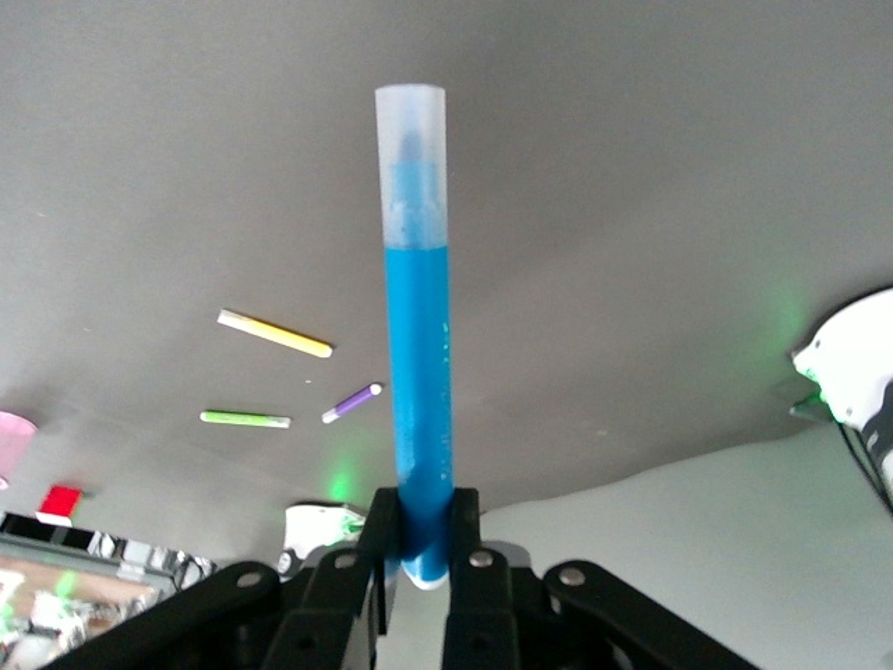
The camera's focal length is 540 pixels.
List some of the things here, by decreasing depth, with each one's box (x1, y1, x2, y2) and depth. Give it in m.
red block: [36, 486, 82, 526], 1.187 m
pink cup: [0, 412, 38, 490], 0.911 m
green marker: [200, 410, 290, 429], 0.825 m
purple marker: [322, 382, 384, 424], 0.744 m
yellow marker: [218, 310, 333, 357], 0.644 m

